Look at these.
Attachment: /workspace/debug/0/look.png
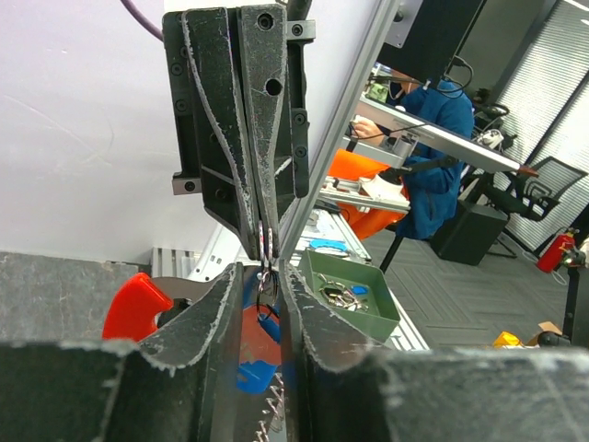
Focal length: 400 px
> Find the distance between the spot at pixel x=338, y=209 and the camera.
134.5 centimeters
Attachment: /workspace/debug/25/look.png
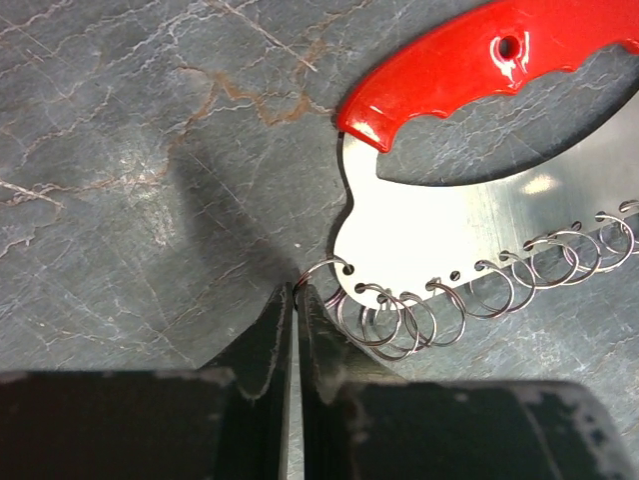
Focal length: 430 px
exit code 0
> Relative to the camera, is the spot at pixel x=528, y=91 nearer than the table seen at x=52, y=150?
no
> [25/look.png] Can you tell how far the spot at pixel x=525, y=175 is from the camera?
15.9 centimeters
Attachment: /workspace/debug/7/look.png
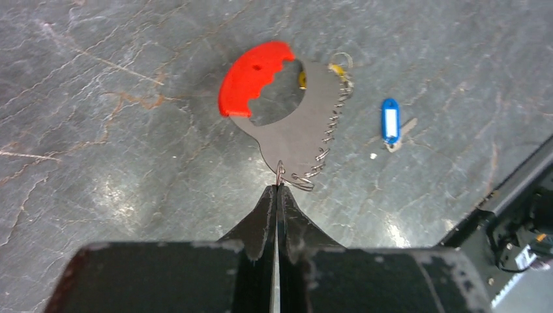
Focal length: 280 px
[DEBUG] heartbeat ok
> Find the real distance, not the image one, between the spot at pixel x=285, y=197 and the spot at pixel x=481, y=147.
36.1 centimeters
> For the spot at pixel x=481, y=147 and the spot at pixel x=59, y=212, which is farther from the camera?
the spot at pixel x=481, y=147
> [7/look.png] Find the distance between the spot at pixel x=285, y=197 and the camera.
12.5 centimeters
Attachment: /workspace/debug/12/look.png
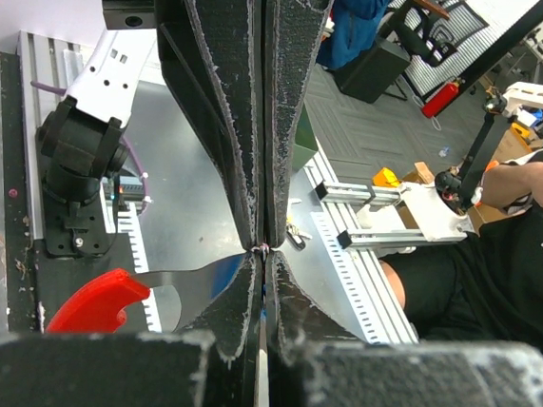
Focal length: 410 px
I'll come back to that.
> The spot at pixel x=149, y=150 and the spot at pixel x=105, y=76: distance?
24.4 centimeters
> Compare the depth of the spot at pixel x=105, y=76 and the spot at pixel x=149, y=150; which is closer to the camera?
the spot at pixel x=105, y=76
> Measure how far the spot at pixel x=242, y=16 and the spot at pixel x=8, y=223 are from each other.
47.6 centimeters
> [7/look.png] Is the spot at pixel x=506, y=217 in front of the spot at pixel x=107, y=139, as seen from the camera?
no
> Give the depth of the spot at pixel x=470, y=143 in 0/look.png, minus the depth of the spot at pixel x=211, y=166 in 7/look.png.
65.2 centimeters
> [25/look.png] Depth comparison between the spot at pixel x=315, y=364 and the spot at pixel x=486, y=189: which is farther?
the spot at pixel x=486, y=189
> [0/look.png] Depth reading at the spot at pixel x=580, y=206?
366.0 centimeters
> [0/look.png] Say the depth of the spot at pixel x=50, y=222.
73.5 centimeters
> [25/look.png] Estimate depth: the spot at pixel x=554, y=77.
15.1 centimeters
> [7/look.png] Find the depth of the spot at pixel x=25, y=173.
18.9 centimeters
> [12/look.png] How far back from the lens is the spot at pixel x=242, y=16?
10.0 centimeters
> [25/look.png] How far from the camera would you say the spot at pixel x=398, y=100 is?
13.9 centimeters
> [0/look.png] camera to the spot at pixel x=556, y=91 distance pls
395.5 centimeters
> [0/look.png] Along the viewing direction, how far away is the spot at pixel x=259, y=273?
15.1 centimeters
